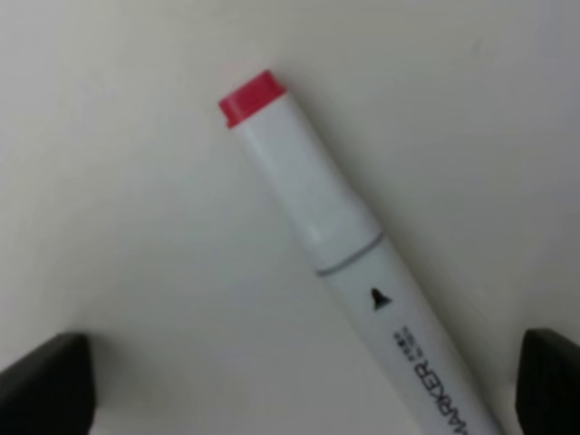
(1) Depth of the marker located at (x=335, y=236) from the viewer in millimetres? Return JSON.
Solution: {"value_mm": 102}
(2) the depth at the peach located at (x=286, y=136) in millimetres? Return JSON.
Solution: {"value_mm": null}
(3) Give an estimate of the distance between the spot at (x=229, y=207) and the spot at (x=106, y=102). Give it in millimetres. Return JSON.
Solution: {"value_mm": 31}
